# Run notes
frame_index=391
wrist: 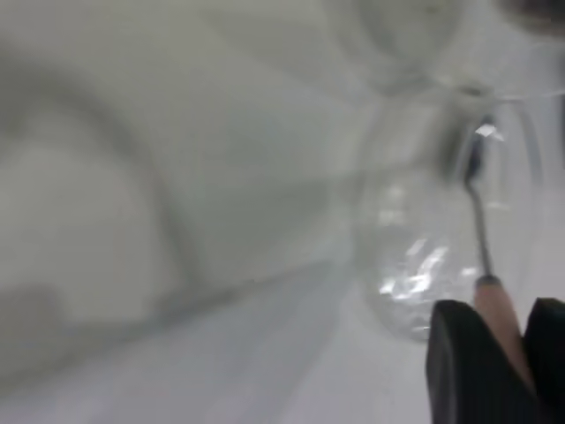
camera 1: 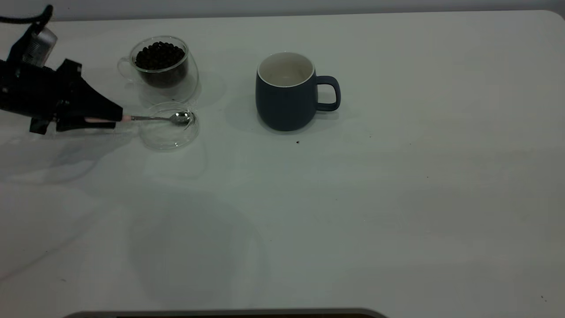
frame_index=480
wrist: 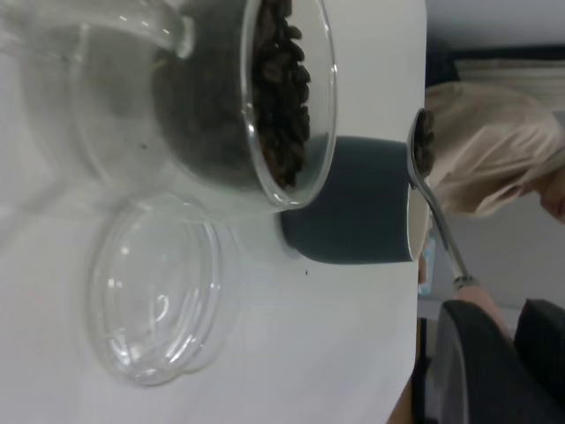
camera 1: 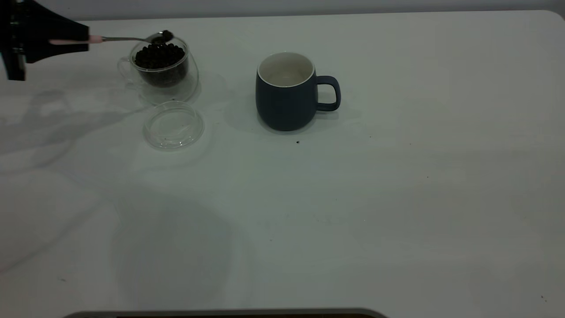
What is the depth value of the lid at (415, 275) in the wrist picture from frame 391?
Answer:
About 0.187 meters from the camera.
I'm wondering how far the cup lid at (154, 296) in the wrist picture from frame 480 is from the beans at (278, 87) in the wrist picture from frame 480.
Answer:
It comes to 0.113 meters.
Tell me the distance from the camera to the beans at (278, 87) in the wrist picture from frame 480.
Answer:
The camera is 0.204 meters from the beans at (278, 87) in the wrist picture from frame 480.
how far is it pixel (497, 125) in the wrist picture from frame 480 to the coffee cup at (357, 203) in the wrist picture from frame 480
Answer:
0.983 meters
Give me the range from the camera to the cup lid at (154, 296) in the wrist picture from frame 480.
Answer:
The depth is 0.250 meters.
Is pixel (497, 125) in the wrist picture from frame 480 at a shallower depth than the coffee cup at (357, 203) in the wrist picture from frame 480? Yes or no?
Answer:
no
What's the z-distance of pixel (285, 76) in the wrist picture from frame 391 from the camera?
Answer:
Looks like 0.135 meters.
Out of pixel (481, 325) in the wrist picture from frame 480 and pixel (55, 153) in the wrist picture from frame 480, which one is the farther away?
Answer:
The more distant is pixel (55, 153) in the wrist picture from frame 480.
